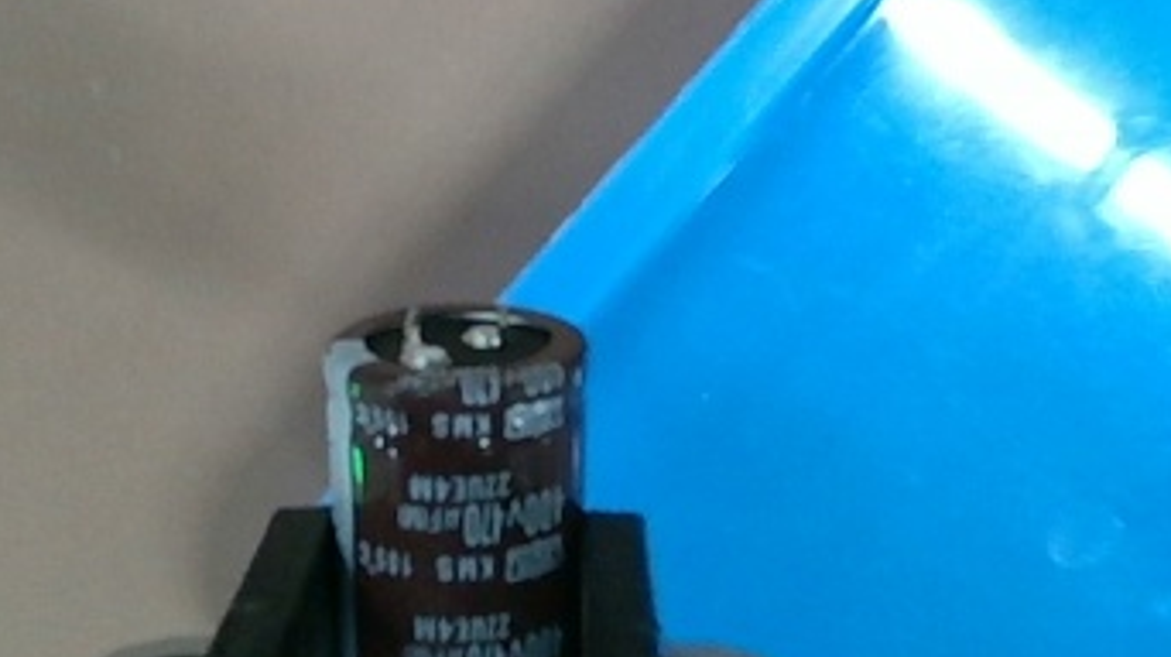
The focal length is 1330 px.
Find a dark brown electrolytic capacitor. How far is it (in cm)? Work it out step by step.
Location: (453, 497)
Edges: (340, 538), (576, 538)
Size in the image = 576 - 340 = 236 px
True size: about 2.6 cm
Depth = focal length * true size / size in the image = 1330 * 2.6 / 236 = 14.7 cm
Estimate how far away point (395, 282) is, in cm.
26.5
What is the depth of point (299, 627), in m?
0.14
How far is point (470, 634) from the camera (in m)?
0.14
